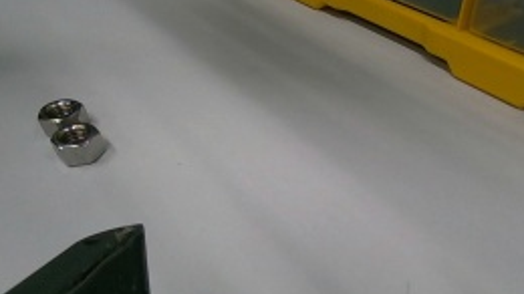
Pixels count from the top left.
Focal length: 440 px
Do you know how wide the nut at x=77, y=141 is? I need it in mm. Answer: That'd be about 22 millimeters.
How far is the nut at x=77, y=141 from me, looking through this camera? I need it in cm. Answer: That's 21.8 centimeters.
